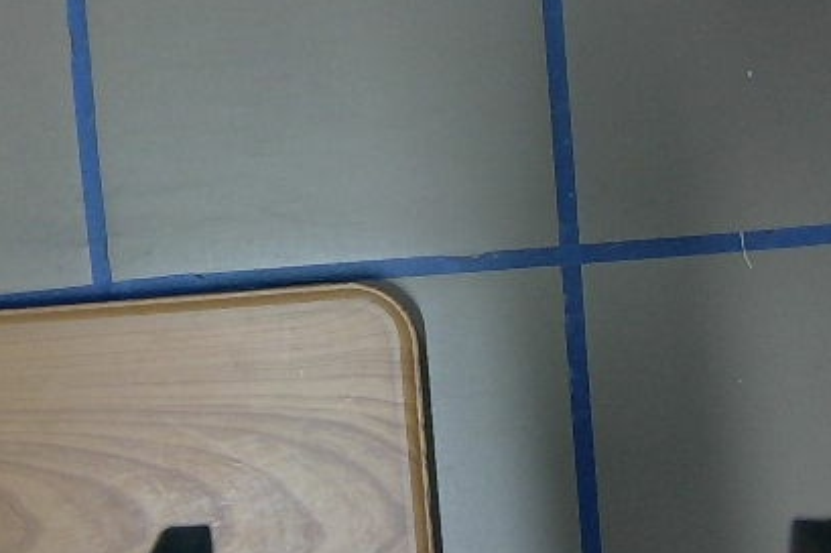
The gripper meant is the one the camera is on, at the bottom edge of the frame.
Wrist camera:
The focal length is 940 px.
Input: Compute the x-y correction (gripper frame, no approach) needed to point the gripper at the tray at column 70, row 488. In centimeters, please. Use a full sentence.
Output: The sideways and vertical offset from the gripper's axis to the tray at column 70, row 488 is 19.8 centimeters left and 12.6 centimeters down.
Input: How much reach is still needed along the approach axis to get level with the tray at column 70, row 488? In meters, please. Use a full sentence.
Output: Along the gripper's pointing direction, the tray at column 70, row 488 lies ahead of the fingertips by 0.323 meters.
